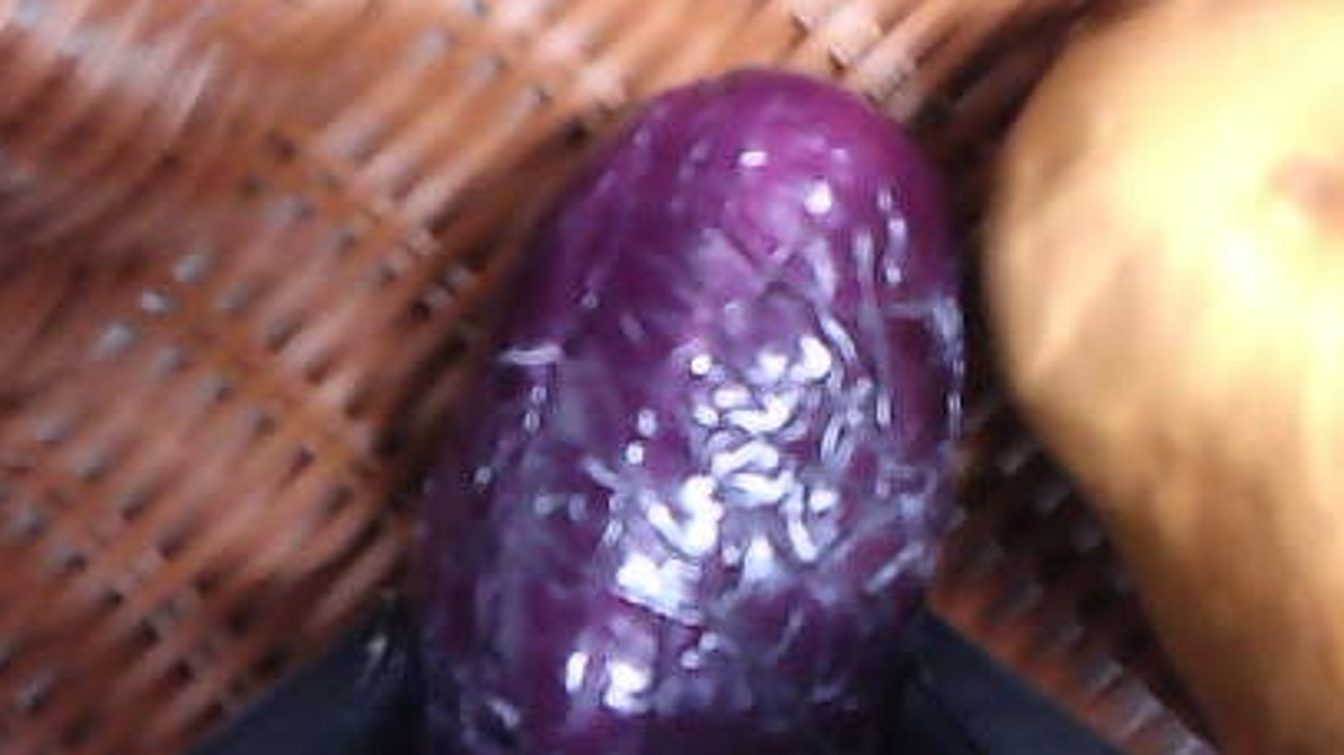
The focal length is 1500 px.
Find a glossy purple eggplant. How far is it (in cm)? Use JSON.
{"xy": [686, 571], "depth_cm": 9.7}
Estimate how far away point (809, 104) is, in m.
0.104
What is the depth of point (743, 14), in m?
0.131
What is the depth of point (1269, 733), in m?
0.106
